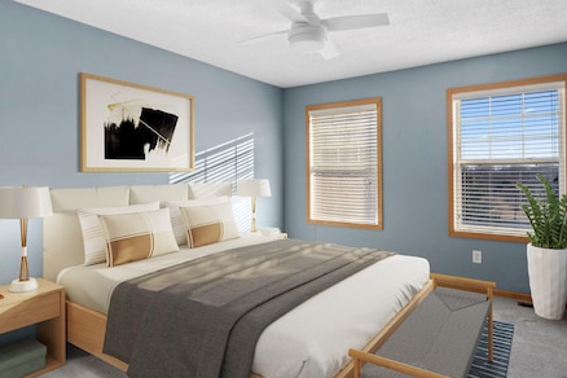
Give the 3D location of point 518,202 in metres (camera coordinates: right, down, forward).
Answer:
(2.52, 0.14, 4.10)

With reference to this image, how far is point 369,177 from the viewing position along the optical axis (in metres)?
5.12

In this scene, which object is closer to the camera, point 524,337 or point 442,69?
point 524,337

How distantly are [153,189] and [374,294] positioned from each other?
2.40m

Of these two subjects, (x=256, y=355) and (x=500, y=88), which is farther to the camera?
(x=500, y=88)

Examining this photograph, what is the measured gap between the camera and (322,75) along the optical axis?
5.02m

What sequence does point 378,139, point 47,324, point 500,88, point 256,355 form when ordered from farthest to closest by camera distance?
point 378,139
point 500,88
point 47,324
point 256,355

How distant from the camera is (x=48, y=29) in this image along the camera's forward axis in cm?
317

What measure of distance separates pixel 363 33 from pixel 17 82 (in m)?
2.84

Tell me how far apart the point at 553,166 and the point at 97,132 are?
4448 mm

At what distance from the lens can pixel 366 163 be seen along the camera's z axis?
16.8 feet

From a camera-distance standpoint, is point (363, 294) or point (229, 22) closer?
point (363, 294)

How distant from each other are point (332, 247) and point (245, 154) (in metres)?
2.02

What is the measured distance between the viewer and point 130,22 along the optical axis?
335 cm

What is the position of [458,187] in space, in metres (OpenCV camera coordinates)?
(2.03, -0.03, 4.43)

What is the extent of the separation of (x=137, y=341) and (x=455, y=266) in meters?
3.46

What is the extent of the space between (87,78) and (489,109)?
160 inches

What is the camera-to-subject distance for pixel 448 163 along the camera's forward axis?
174 inches

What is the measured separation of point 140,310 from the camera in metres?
2.46

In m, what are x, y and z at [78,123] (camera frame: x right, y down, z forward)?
(-1.75, -0.57, 3.43)

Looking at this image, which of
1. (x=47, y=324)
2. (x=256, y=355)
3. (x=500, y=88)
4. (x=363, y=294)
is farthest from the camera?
(x=500, y=88)

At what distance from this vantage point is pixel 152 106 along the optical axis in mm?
3985

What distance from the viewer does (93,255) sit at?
314 centimetres
